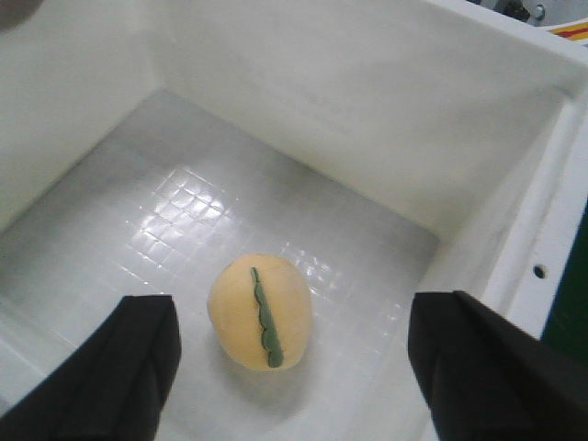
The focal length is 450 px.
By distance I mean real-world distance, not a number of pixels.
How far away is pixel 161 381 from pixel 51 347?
29.7 cm

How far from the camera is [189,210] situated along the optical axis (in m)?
0.42

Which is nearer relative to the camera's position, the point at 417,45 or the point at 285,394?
the point at 417,45

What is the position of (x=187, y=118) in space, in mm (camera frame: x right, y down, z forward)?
(-109, -90, 467)

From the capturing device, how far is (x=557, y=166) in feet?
0.73

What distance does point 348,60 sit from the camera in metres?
0.31

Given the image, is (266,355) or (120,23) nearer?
(266,355)

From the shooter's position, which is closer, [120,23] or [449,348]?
[449,348]

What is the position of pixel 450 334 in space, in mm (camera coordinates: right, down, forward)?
(33, 27, 95)

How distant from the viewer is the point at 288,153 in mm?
449

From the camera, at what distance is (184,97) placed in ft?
1.56

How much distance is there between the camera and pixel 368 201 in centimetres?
42.9

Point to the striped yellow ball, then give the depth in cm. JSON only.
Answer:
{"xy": [259, 313], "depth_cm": 30.2}

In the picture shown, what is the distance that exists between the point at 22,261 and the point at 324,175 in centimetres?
27.6

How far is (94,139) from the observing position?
1.447 feet

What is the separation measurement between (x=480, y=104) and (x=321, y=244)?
0.19 metres

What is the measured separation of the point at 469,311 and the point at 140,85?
0.43 meters

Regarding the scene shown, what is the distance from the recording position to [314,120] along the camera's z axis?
1.268 feet
